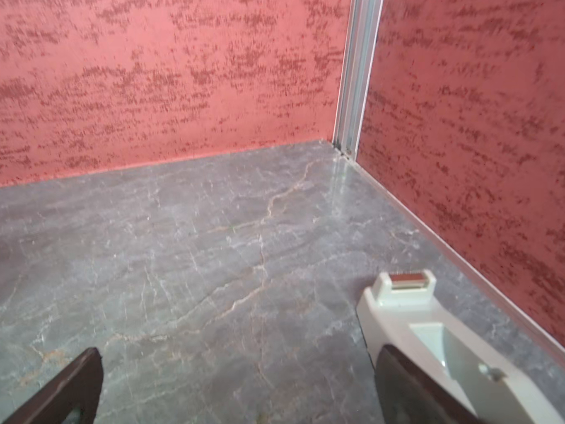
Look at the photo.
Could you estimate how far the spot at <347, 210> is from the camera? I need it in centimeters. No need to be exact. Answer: 35 centimeters
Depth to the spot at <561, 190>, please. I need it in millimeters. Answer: 270 millimeters
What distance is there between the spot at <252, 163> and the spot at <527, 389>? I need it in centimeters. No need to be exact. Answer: 36 centimeters
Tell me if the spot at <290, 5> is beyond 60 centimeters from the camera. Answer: nope
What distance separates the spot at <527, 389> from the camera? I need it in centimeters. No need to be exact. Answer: 16 centimeters
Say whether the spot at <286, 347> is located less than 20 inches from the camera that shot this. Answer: yep
